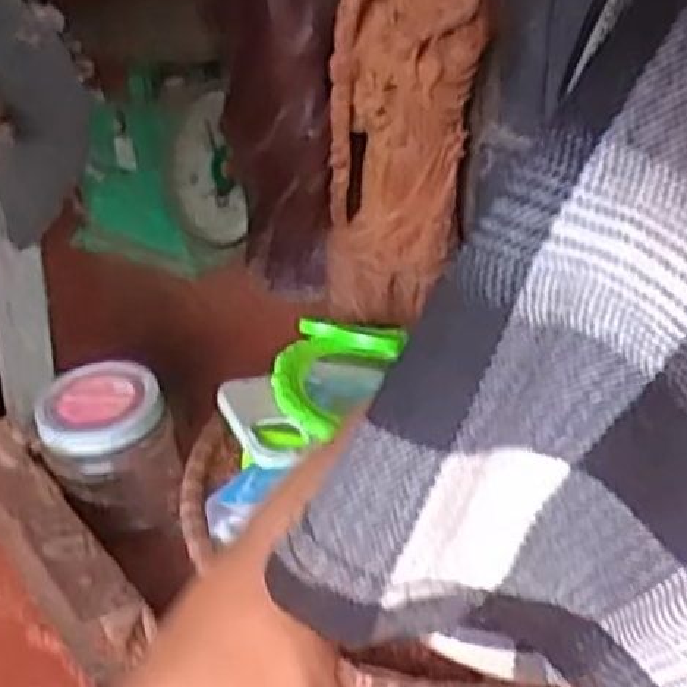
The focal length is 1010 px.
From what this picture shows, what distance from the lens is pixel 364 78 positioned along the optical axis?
706 millimetres

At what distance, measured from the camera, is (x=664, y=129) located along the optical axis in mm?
161

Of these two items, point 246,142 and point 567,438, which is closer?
point 567,438

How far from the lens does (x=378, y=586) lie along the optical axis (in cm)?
18.5

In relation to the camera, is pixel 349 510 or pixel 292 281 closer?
pixel 349 510

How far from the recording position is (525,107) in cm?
75.3

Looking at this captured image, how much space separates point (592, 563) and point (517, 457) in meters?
0.031

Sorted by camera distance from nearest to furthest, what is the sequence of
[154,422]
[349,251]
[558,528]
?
[558,528], [154,422], [349,251]

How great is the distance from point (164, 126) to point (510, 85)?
0.990ft

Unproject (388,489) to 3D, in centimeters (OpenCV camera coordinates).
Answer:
(0.8, 2.6, 18.0)

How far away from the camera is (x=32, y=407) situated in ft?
2.062

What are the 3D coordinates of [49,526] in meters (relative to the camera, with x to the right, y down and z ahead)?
(-0.159, 0.100, 0.566)

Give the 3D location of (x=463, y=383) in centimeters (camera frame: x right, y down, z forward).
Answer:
(2.1, 0.7, 17.6)

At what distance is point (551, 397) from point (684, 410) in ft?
0.084

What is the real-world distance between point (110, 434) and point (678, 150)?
0.470 m

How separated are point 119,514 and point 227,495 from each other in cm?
7.5

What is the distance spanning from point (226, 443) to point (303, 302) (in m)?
0.250

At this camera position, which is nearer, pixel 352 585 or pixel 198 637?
pixel 352 585

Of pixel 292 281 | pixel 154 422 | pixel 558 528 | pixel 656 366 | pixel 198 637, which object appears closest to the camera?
pixel 656 366

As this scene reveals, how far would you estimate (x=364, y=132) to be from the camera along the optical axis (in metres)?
0.753

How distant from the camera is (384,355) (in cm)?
69.7

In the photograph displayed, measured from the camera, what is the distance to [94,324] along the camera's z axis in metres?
0.856

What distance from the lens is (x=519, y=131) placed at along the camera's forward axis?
762 mm
